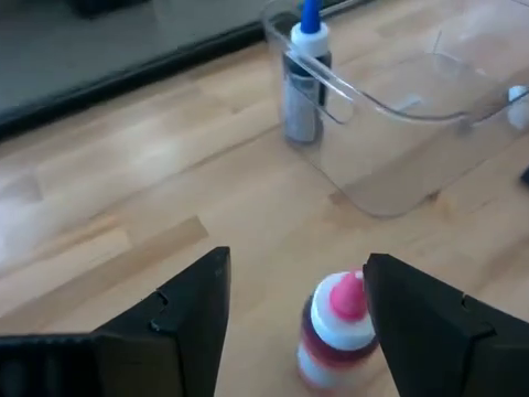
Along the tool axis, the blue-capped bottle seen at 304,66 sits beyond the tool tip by 14.9 centimeters.
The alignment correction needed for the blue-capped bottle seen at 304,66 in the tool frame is 1.3 centimeters right and 5.9 centimeters up.
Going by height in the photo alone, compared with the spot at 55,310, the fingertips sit higher.
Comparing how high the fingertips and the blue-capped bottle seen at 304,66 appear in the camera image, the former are lower.
